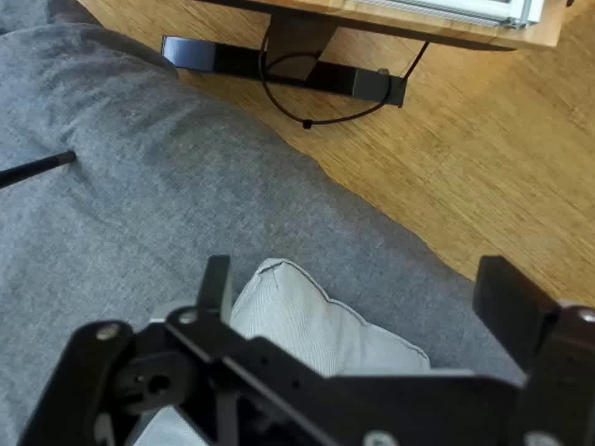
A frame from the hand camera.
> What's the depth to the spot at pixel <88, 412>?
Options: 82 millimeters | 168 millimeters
82 millimeters
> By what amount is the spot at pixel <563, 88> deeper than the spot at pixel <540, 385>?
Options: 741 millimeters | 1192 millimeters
1192 millimeters
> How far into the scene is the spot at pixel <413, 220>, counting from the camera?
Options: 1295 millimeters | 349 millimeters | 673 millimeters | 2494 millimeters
1295 millimeters
